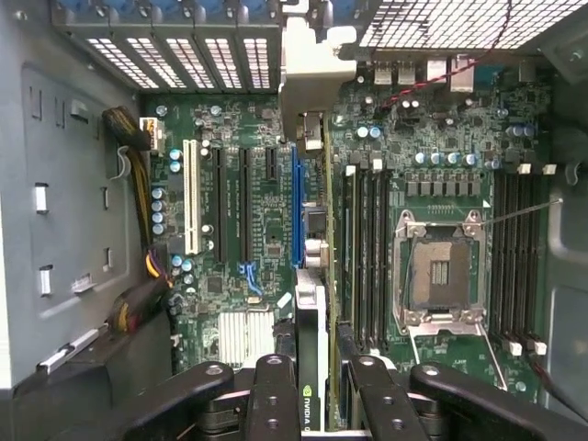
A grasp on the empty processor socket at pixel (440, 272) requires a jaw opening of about 0.076m.
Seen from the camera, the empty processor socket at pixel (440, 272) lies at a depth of 0.293m.
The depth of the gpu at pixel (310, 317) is 0.133m.
